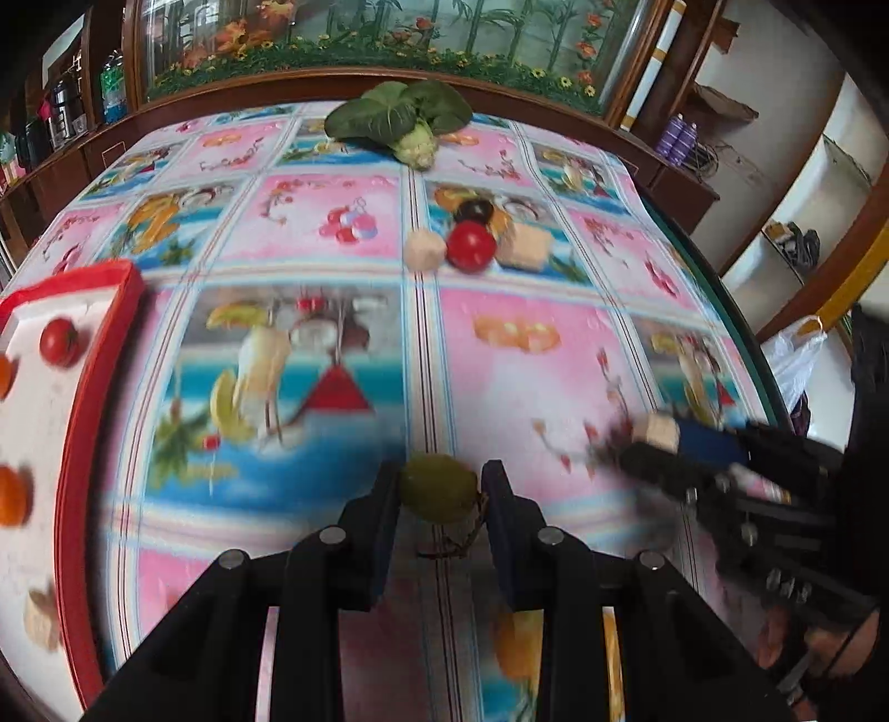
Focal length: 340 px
<question>Please work out how wide the red tomato at (470, 244) is.</question>
<answer>2.8cm wide.</answer>
<question>How far is the green fruit at (439, 490) located from the red tomato at (470, 244)?</question>
<answer>Looks like 14.0cm.</answer>
<question>How far back from the lens is the green fruit at (439, 490)?</question>
<answer>It's about 10.6cm away.</answer>
<question>distance from camera to the red tomato at (470, 244)?</question>
<answer>About 18.5cm.</answer>
